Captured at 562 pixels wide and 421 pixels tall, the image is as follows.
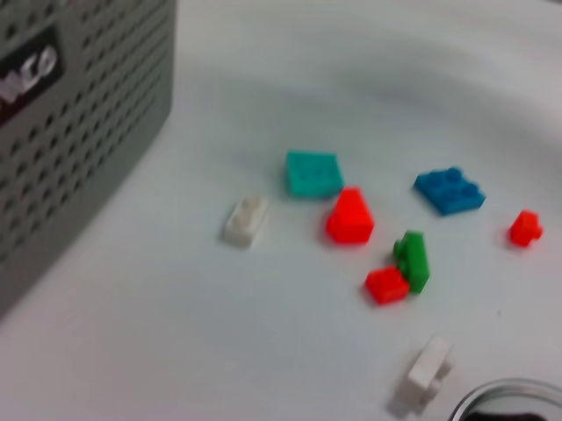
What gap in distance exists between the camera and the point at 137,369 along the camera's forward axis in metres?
0.23

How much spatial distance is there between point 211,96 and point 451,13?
33.9 centimetres

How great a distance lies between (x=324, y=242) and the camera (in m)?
0.30

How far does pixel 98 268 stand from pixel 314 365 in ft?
0.37

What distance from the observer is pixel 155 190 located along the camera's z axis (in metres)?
0.31

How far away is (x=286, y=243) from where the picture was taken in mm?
292

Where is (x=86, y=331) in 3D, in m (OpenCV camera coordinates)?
(-0.082, 0.051, 0.234)

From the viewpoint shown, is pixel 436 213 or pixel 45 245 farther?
pixel 436 213

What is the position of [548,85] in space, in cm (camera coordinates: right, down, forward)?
(24.8, -11.7, 49.1)

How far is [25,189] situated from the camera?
206 mm

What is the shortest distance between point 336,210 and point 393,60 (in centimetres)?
24.1

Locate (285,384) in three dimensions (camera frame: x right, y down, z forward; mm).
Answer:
(4, 73, 230)

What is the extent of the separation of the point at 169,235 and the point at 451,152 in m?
0.22

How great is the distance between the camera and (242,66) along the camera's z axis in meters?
0.43

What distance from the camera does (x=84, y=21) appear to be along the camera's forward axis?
210mm

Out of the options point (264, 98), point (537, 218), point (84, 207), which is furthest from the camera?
point (264, 98)

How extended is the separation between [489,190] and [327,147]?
0.362 feet

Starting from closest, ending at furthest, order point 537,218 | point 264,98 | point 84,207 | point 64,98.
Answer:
point 64,98 → point 84,207 → point 537,218 → point 264,98

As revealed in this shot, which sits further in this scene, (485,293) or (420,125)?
(420,125)

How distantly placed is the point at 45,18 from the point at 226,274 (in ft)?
0.46

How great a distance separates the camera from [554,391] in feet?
0.81

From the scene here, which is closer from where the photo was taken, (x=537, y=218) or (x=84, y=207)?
(x=84, y=207)

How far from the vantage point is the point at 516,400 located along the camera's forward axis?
24.3 cm
